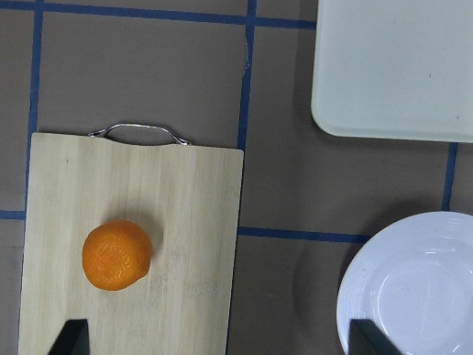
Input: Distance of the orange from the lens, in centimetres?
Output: 42.1 centimeters
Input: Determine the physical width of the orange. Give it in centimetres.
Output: 7.4 centimeters
